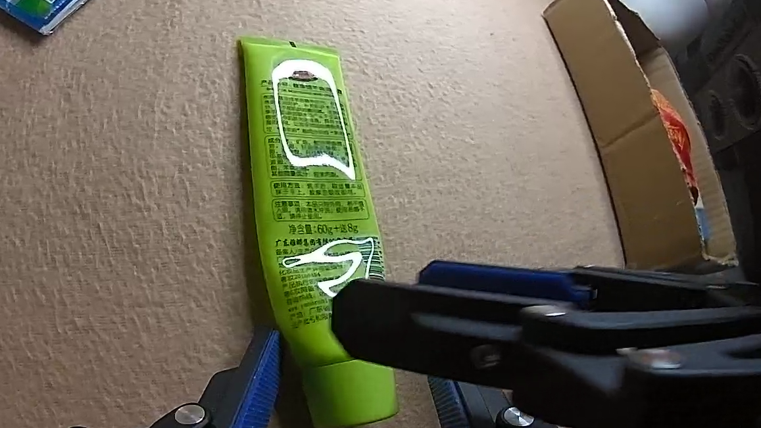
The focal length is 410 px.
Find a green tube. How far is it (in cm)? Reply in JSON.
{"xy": [312, 202], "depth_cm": 13.1}
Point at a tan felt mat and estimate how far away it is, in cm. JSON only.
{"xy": [24, 202], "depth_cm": 9.9}
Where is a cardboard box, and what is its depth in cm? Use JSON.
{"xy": [627, 125], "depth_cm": 23.6}
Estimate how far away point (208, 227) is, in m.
0.127
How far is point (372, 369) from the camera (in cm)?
11.5
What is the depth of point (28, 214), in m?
0.099
